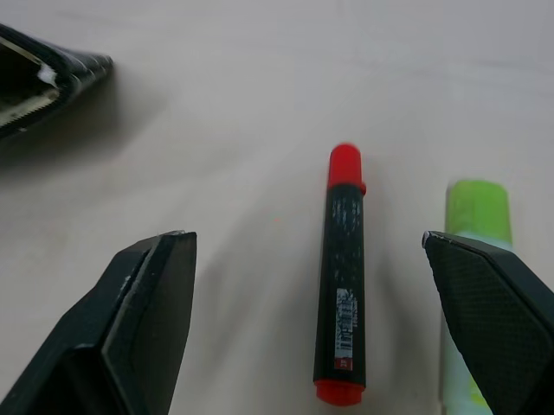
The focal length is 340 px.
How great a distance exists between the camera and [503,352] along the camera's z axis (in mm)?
67

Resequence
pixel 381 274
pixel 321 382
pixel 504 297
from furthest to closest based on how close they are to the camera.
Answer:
pixel 381 274
pixel 321 382
pixel 504 297

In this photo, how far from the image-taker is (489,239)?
13.3cm

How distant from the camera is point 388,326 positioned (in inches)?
4.99

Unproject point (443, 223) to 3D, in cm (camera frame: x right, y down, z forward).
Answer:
(7.5, 0.7, 15.1)

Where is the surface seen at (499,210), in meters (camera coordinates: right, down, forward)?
(0.094, 0.001, 0.142)

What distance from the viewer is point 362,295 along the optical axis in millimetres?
120

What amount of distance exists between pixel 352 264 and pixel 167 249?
0.071 metres

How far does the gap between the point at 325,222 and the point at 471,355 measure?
73mm

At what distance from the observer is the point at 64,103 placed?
150 millimetres

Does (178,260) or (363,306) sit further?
(363,306)

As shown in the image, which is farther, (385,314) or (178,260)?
(385,314)

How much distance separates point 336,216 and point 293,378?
6.1cm

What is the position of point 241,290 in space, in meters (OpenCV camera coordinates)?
(-0.013, 0.033, 0.135)

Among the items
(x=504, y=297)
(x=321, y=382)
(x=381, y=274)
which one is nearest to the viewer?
(x=504, y=297)

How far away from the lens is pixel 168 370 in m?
0.070

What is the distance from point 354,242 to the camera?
0.130 meters

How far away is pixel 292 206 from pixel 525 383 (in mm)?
110

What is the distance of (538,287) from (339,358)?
0.200ft

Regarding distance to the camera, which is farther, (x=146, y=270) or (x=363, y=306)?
(x=363, y=306)

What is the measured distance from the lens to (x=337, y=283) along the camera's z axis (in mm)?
121

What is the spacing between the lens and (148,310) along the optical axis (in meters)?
0.063
